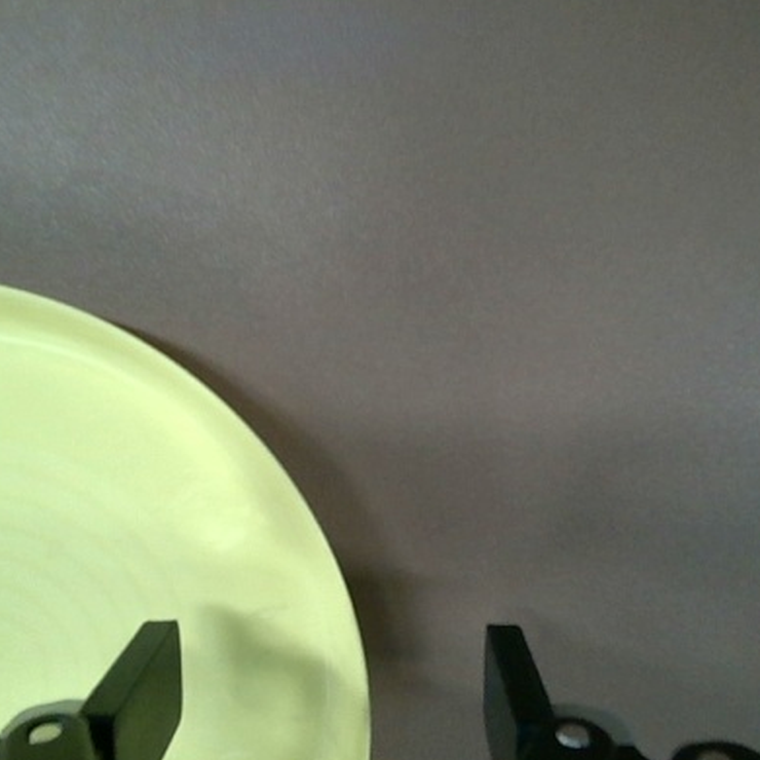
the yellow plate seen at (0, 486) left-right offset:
Left by 75 mm.
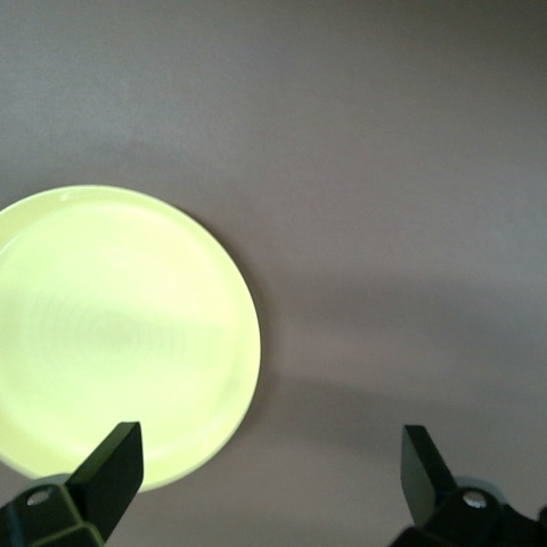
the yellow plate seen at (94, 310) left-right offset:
Left by 116 mm.
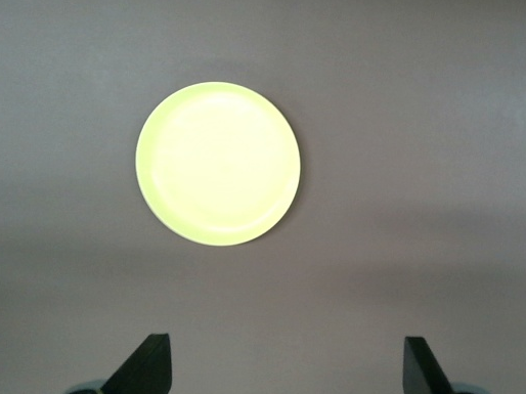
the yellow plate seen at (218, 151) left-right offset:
Left by 101 mm.
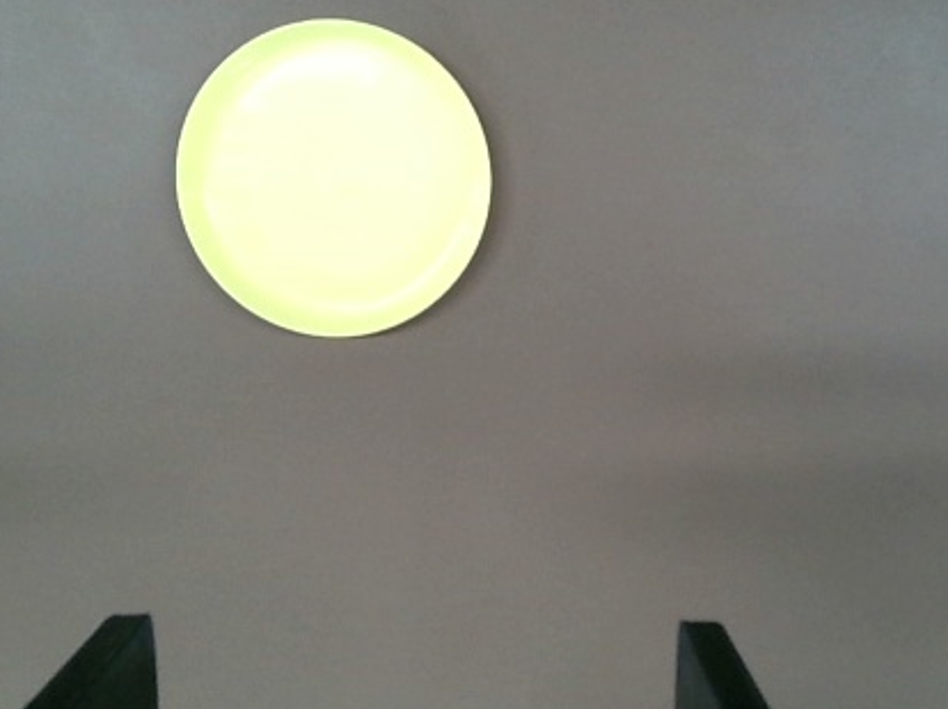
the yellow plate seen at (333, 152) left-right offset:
Left by 76 mm.
